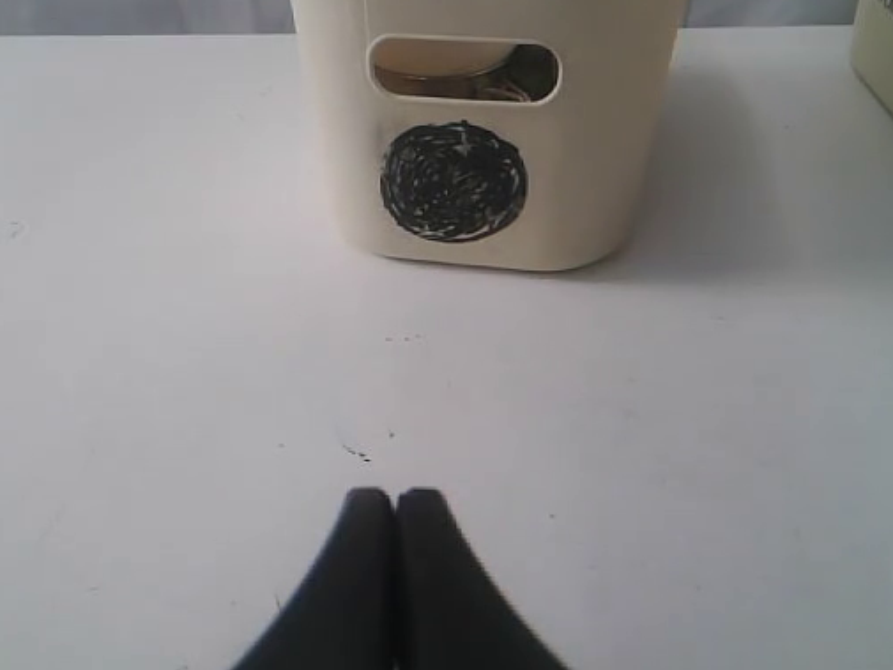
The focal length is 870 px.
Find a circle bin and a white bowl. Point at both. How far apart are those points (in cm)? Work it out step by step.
Circle bin: at (524, 186), depth ~ 38.5 cm
White bowl: at (414, 57), depth ~ 37.3 cm
Offset across the image ~ 7.2 cm
Depth offset = 38.5 - 37.3 = 1.2 cm
Straight-line distance = sqrt(offset across the image**2 + depth offset**2) = sqrt(7.2**2 + 1.2**2) = 7.3 cm
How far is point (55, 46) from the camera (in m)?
0.688
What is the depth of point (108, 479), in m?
0.330
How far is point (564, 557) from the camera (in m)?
0.293
